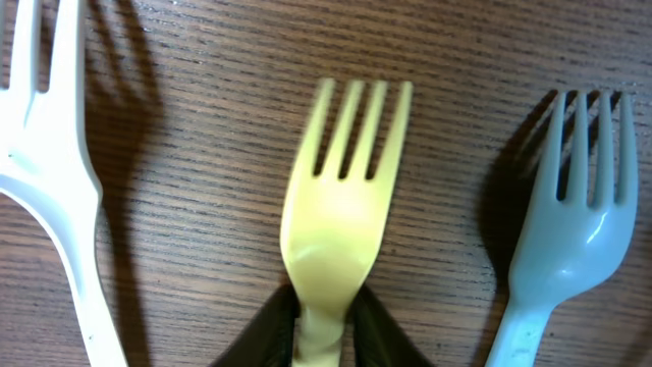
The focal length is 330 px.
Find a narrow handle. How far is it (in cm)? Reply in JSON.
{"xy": [524, 321], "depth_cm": 9.2}
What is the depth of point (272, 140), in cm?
7.8
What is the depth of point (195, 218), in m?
0.086
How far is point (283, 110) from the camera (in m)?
0.076
